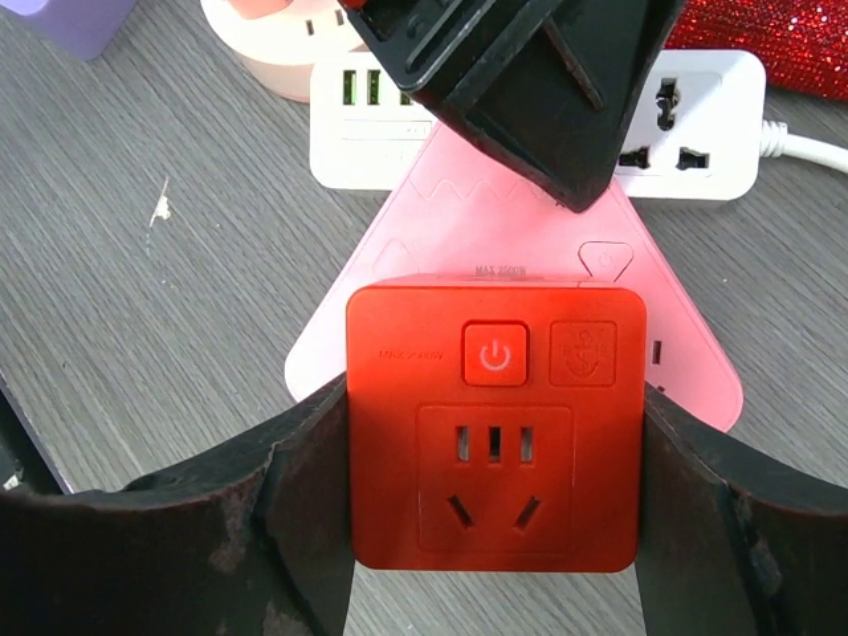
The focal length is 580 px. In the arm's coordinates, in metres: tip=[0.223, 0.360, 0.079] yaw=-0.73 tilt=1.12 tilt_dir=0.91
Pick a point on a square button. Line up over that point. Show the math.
Square button: at (494, 354)
Going straight down, the gripper lands at: (497, 384)
Offset right in the image ≈ 0.005 m
Offset up in the image ≈ 0.002 m
Image right, in the arm's axes = (cos(yaw), sin(yaw)) = (cos(-0.73), sin(-0.73)) = (0.745, -0.667)
Image up, in the arm's axes = (-sin(yaw), cos(yaw)) = (0.667, 0.745)
Move = offset right × image right + offset up × image up = 0.005 × (0.745, -0.667) + 0.002 × (0.667, 0.745) = (0.005, -0.002) m
Target = tip + move = (0.223, 0.360) + (0.005, -0.002) = (0.228, 0.358) m
Length of the move = √(0.005² + (-0.002)²) = 0.005 m
Already lined up (within 0.02 m)? 0.005 < 0.02, so yes
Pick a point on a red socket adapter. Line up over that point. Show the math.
Red socket adapter: at (494, 424)
Going straight down, the gripper lands at: (497, 384)
Offset right in the image ≈ 0.004 m
Offset up in the image ≈ -0.012 m
Image right, in the arm's axes = (cos(yaw), sin(yaw)) = (cos(-0.73), sin(-0.73)) = (0.745, -0.667)
Image up, in the arm's axes = (-sin(yaw), cos(yaw)) = (0.667, 0.745)
Move = offset right × image right + offset up × image up = 0.004 × (0.745, -0.667) + (-0.012) × (0.667, 0.745) = (-0.005, -0.012) m
Target = tip + move = (0.223, 0.360) + (-0.005, -0.012) = (0.218, 0.348) m
Length of the move = √((-0.005)² + (-0.012)²) = 0.013 m
Already lined up (within 0.02 m)? 0.013 < 0.02, so yes
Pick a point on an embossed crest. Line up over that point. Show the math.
Embossed crest: at (582, 353)
Going straight down, the gripper lands at: (497, 384)
Offset right in the image ≈ 0.022 m
Offset up in the image ≈ 0.002 m
Image right, in the arm's axes = (cos(yaw), sin(yaw)) = (cos(-0.73), sin(-0.73)) = (0.745, -0.667)
Image up, in the arm's axes = (-sin(yaw), cos(yaw)) = (0.667, 0.745)
Move = offset right × image right + offset up × image up = 0.022 × (0.745, -0.667) + 0.002 × (0.667, 0.745) = (0.018, -0.013) m
Target = tip + move = (0.223, 0.360) + (0.018, -0.013) = (0.241, 0.347) m
Length of the move = √(0.018² + (-0.013)²) = 0.022 m
Already lined up (within 0.02 m)? 0.022 ≥ 0.02, so no
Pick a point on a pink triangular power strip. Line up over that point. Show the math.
Pink triangular power strip: at (461, 232)
Going straight down, the gripper lands at: (497, 384)
Offset right in the image ≈ -0.014 m
Offset up in the image ≈ 0.049 m
Image right, in the arm's axes = (cos(yaw), sin(yaw)) = (cos(-0.73), sin(-0.73)) = (0.745, -0.667)
Image up, in the arm's axes = (-sin(yaw), cos(yaw)) = (0.667, 0.745)
Move = offset right × image right + offset up × image up = -0.014 × (0.745, -0.667) + 0.049 × (0.667, 0.745) = (0.022, 0.046) m
Target = tip + move = (0.223, 0.360) + (0.022, 0.046) = (0.245, 0.406) m
Length of the move = √(0.022² + 0.046²) = 0.051 m
Already lined up (within 0.02 m)? 0.051 ≥ 0.02, so no
